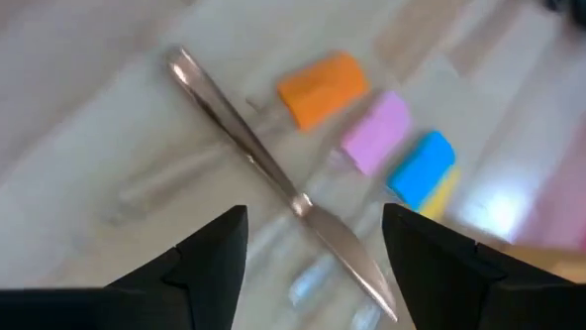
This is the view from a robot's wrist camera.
[request] Need depth of the surface at <536, 74> from the camera.
[reply] Measured from the camera, the surface at <536, 74> is 11.8 in away.
[request] What is the depth value of the surface at <348, 262>?
[reply] The camera's distance to the surface at <348, 262> comes out to 8.8 in.
[request] which of the surface at <575, 106> and the surface at <300, 202> does the camera see from farther away
[reply] Comparing how far the surface at <575, 106> and the surface at <300, 202> are from the camera, the farther is the surface at <575, 106>.
[request] Which is closer to where the photo was taken from, the surface at <12, 286> or the surface at <375, 317>?
[reply] Of the surface at <12, 286> and the surface at <375, 317>, the one in front from the camera's view is the surface at <12, 286>.
[request] How far are the surface at <445, 157> and the surface at <536, 74> from each other?
[reply] Straight-line distance, the surface at <445, 157> to the surface at <536, 74>: 5.7 in.
[request] Next, the distance between the surface at <12, 286> and the surface at <375, 317>.
[reply] The surface at <12, 286> and the surface at <375, 317> are 8.6 in apart.
[request] Please tell me the depth of the surface at <445, 157> as seen from the camera.
[reply] The surface at <445, 157> has a depth from the camera of 9.7 in.
[request] The surface at <348, 262> to the surface at <300, 202>, how far?
[reply] The actual distance between the surface at <348, 262> and the surface at <300, 202> is close to 2.3 in.
